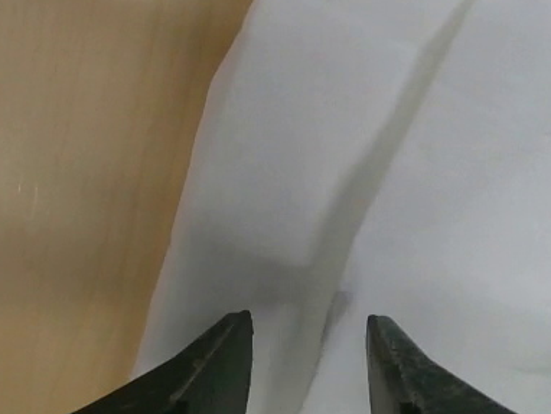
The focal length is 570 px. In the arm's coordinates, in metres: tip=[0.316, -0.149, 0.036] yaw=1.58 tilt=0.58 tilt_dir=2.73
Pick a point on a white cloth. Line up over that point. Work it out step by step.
White cloth: at (494, 127)
Where the gripper would land: (296, 304)
Gap right in the image ≈ 0.055 m
Gap up in the image ≈ 0.048 m
Image right, in the arm's axes = (cos(yaw), sin(yaw)) = (cos(1.58), sin(1.58)) = (-0.009, 1.000)
Image up, in the arm's axes = (-sin(yaw), cos(yaw)) = (-1.000, -0.009)
Move = gap right · image right + gap up · image up = 0.055 · (-0.009, 1.000) + 0.048 · (-1.000, -0.009) = (-0.048, 0.055) m
New position = tip + move = (0.316, -0.149) + (-0.048, 0.055) = (0.268, -0.094) m
Length of the move = √((-0.048)² + 0.055²) = 0.073 m
Lined up before the move (within 0.02 m)? 0.073 ≥ 0.02, so no
